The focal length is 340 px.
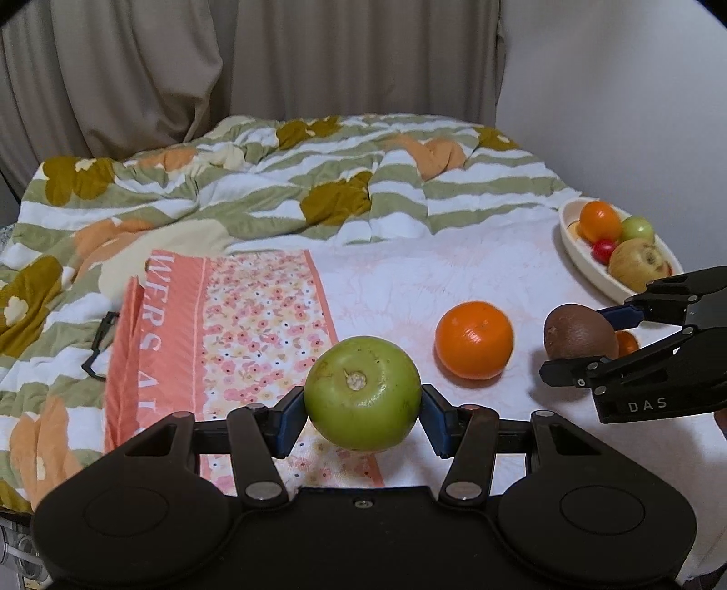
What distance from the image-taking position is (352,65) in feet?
3.402

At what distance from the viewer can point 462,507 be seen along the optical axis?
5.8 cm

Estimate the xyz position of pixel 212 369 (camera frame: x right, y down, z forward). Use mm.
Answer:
(-115, 40, 238)

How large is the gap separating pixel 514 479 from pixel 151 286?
1.134 ft

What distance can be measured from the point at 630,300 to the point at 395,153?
0.705 meters

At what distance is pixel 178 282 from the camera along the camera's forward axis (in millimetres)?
298

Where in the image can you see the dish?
(577, 245)

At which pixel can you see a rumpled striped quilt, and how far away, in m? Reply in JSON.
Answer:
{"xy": [272, 181], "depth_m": 0.720}

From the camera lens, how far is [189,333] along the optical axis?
259 millimetres

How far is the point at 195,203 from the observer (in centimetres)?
70.6

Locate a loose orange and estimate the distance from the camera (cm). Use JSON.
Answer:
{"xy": [474, 339], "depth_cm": 21.5}

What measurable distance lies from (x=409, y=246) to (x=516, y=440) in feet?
0.902

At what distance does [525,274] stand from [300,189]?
0.570 metres

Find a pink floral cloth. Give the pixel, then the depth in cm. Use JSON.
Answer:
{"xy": [255, 317], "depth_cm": 27.1}

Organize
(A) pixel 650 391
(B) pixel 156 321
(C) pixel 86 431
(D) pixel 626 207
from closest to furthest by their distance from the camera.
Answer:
(A) pixel 650 391
(B) pixel 156 321
(C) pixel 86 431
(D) pixel 626 207

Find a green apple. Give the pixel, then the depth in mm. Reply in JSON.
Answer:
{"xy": [362, 392], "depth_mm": 125}

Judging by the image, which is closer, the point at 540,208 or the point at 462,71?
the point at 540,208

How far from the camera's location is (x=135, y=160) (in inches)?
31.41

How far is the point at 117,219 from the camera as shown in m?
0.609

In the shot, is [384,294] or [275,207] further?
[275,207]

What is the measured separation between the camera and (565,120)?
0.862 metres

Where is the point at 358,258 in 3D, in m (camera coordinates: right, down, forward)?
(-0.005, -0.057, 0.327)
